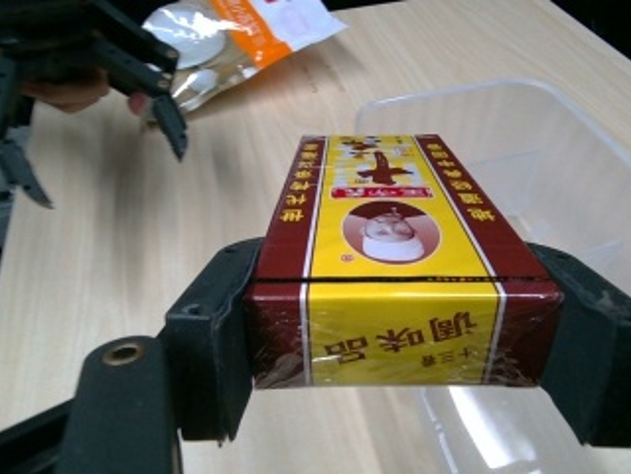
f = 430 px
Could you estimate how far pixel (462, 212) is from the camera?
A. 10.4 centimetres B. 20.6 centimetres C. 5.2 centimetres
A
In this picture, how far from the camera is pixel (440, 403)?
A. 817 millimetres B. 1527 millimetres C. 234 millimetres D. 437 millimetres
C
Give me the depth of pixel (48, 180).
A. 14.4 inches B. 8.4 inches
A
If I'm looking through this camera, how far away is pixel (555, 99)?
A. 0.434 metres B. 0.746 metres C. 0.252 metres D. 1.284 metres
C
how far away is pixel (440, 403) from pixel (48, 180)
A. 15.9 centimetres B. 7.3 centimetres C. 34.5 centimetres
C
